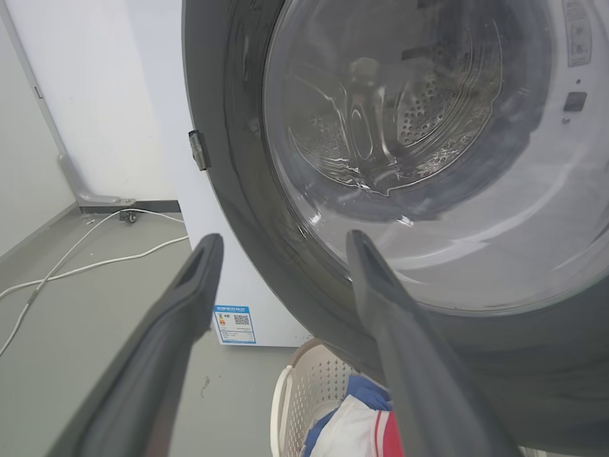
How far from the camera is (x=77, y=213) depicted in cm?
113.4

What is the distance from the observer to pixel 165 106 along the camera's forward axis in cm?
36.6

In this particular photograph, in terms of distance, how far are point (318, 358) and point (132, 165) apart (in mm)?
949

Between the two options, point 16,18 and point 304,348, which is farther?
point 16,18

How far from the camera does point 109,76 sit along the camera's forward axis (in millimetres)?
901

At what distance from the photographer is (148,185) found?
3.656 ft

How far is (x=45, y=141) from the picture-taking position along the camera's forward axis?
0.980 m

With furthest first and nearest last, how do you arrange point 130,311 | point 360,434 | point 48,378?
point 130,311
point 48,378
point 360,434

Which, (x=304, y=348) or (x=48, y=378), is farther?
(x=48, y=378)

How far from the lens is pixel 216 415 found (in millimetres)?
549

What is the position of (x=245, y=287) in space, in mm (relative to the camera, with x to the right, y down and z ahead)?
(-101, 100, 531)

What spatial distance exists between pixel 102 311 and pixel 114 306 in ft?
0.093

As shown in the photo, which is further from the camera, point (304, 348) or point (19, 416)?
point (19, 416)

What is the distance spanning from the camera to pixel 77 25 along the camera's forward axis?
0.822m

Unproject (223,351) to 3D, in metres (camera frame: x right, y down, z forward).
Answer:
(-0.172, 0.260, 0.655)

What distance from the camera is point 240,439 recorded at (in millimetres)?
514

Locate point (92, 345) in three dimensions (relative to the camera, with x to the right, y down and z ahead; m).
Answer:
(-0.483, 0.267, 0.690)

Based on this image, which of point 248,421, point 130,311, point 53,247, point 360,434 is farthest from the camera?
point 53,247

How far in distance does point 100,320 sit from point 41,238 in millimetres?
490

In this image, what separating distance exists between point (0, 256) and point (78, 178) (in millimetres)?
374

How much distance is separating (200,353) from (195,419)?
13.5 centimetres

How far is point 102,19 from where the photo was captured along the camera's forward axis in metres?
0.813

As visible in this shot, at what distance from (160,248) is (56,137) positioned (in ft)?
1.769
